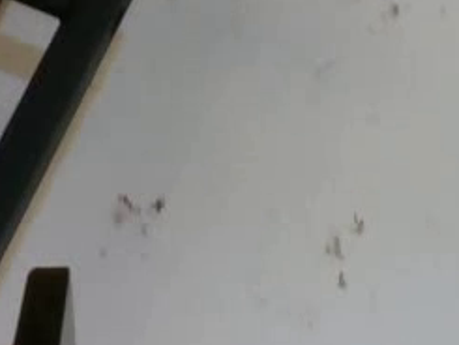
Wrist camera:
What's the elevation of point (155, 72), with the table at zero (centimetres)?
0.0 centimeters.

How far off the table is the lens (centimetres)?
38.6 centimeters.

